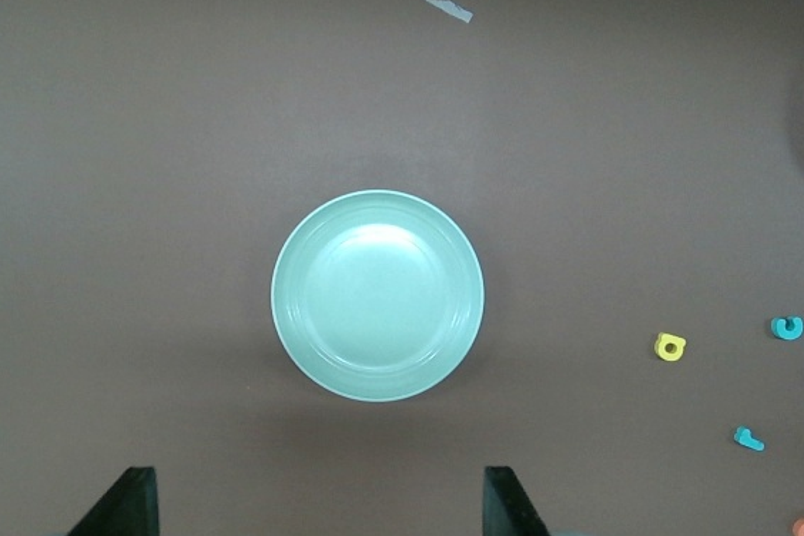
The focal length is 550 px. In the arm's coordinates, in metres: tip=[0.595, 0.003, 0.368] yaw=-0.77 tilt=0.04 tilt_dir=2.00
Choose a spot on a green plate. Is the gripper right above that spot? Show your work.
Green plate: pixel (378, 292)
Going straight down, the gripper lands at: (360, 305)
Error right in the image ≈ 0.018 m
Error up in the image ≈ 0.012 m
Image right, in the arm's axes = (cos(yaw), sin(yaw)) = (cos(-0.77), sin(-0.77)) = (0.718, -0.696)
Image up, in the arm's axes = (-sin(yaw), cos(yaw)) = (0.696, 0.718)
Move = error right × image right + error up × image up = 0.018 × (0.718, -0.696) + 0.012 × (0.696, 0.718) = (0.021, -0.004) m
New position = tip + move = (0.595, 0.003) + (0.021, -0.004) = (0.616, -0.001) m
Distance to move = √(0.021² + (-0.004)²) = 0.021 m
Lined up (within 0.02 m)? 0.021 ≥ 0.02, so no
